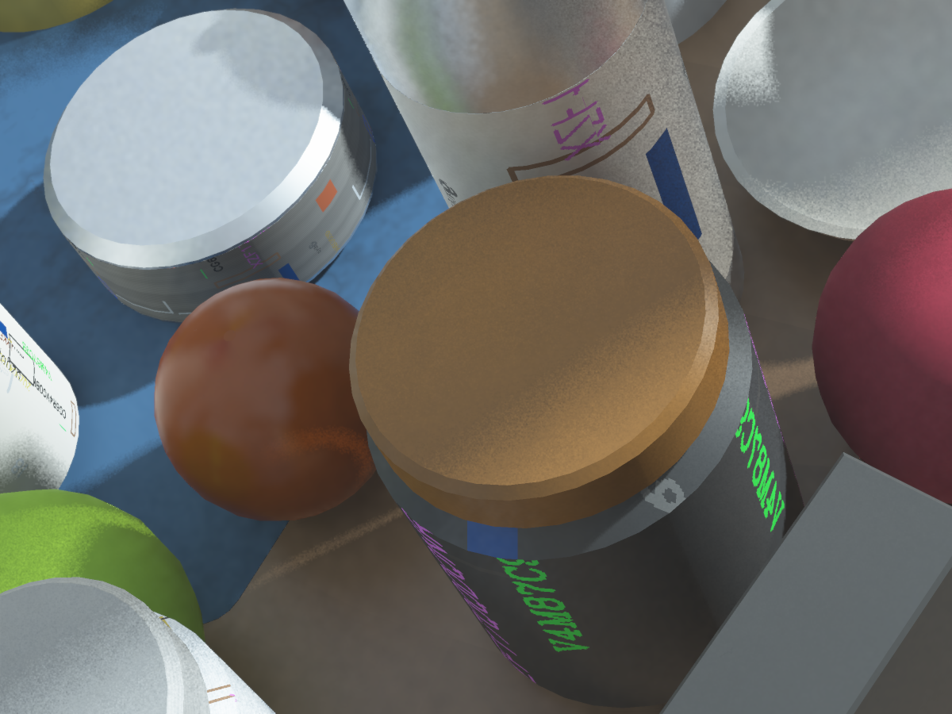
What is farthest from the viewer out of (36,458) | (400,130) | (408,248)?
(400,130)

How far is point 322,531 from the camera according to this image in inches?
18.20

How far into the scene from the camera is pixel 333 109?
48.9 cm

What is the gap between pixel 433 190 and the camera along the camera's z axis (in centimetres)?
50.8

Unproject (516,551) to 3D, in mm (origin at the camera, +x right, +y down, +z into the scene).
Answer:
(8, 36, 351)

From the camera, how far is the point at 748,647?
0.316 meters

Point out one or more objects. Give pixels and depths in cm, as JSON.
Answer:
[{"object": "jar", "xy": [575, 430], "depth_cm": 33.8}, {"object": "ball", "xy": [264, 401], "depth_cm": 42.2}]

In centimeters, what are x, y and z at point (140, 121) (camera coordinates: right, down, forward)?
(-8.9, -6.2, 50.3)

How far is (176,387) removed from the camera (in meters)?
0.431

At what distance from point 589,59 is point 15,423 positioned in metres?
0.181

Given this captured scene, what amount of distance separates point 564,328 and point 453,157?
0.057 metres

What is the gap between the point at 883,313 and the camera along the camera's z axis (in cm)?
37.7

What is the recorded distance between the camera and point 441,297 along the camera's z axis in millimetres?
362

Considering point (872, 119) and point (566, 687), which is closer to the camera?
point (566, 687)

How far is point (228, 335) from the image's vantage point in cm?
42.7

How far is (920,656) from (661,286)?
0.080 metres

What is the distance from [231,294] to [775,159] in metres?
0.138
